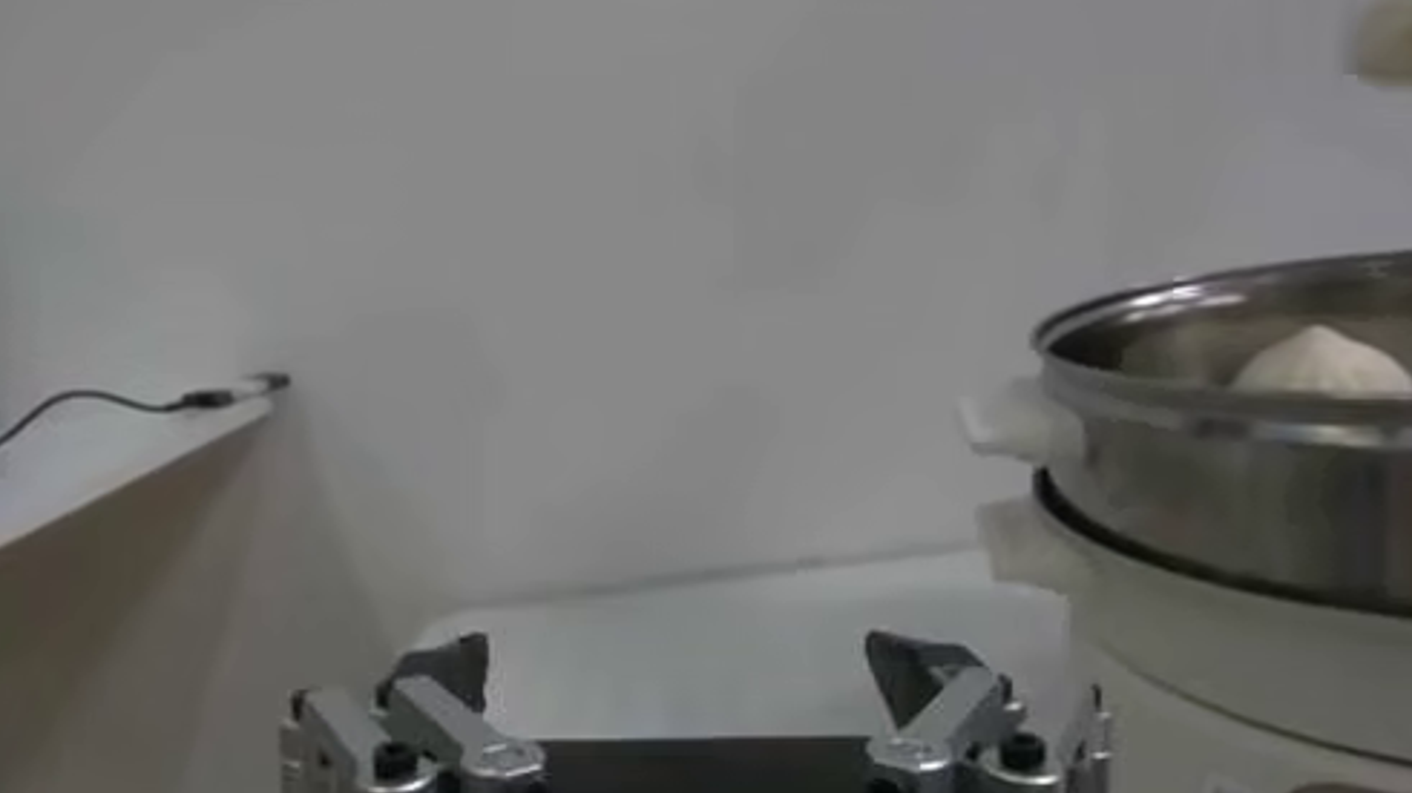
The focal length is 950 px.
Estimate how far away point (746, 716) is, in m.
0.568
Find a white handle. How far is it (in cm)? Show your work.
Pixel: (1013, 423)
Edge pixels: (961, 422), (1079, 422)
Size in pixels = 1079 - 961 = 118 px
Actual size ≈ 4.7 cm
Depth = focal length × actual size / size in pixels = 950 × 4.7 / 118 = 37.8 cm
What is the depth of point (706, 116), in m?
0.688
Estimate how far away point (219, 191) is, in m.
0.726
